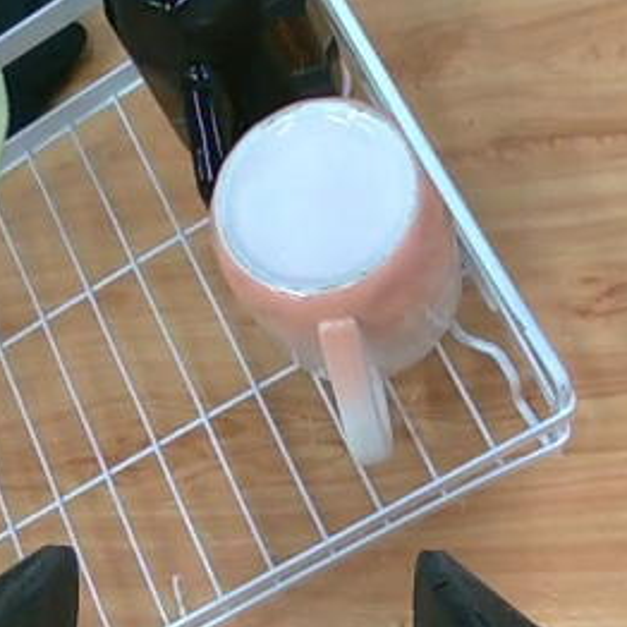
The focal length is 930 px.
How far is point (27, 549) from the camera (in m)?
0.477
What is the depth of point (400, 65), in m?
0.470
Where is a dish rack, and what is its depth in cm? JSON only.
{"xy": [80, 396], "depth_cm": 48.4}
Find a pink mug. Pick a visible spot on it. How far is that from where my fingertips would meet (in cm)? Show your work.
Where the fingertips would meet: at (242, 573), depth ~ 14.9 cm
Pink mug: at (329, 218), depth ~ 31.9 cm
Forward = object depth - fingertip depth = 31.9 - 14.9 = 17.0 cm
Right of the fingertips ~ 2.2 cm
Down from the fingertips ~ -9.9 cm
Total distance = sqrt(forward**2 + right**2 + down**2) = sqrt(17.0**2 + 2.2**2 + (-9.9)**2) = 19.8 cm
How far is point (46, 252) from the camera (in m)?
0.505
